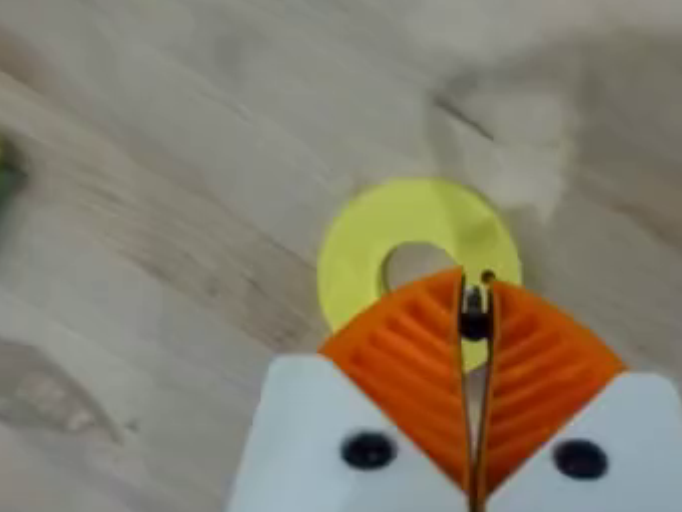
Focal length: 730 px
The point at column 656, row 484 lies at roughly 116 millimeters from the camera.
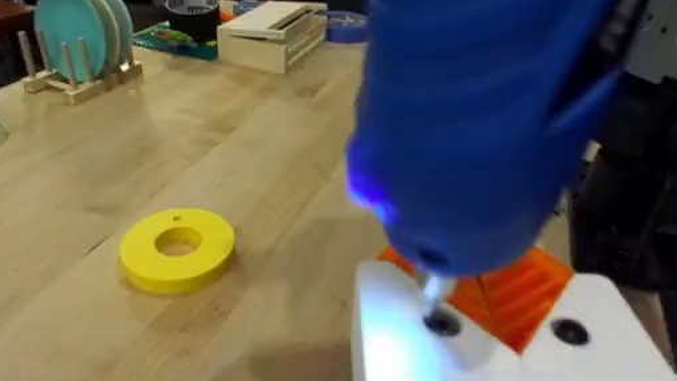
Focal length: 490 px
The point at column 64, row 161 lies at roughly 505 millimeters from the camera.
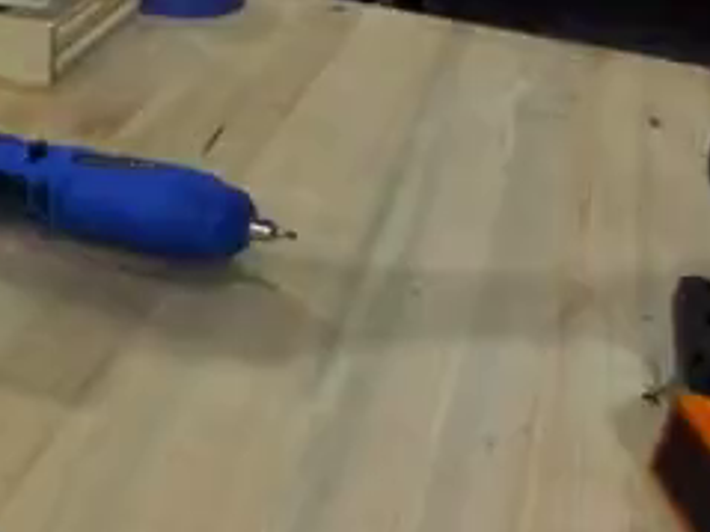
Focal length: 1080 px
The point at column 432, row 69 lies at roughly 868 millimeters from the camera.
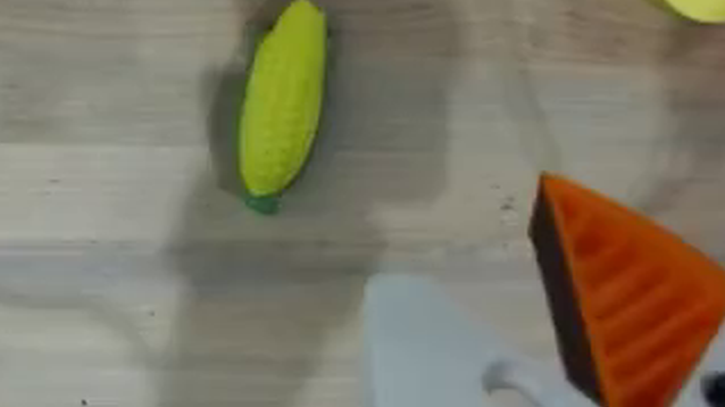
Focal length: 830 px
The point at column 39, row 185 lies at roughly 357 millimeters from the camera.
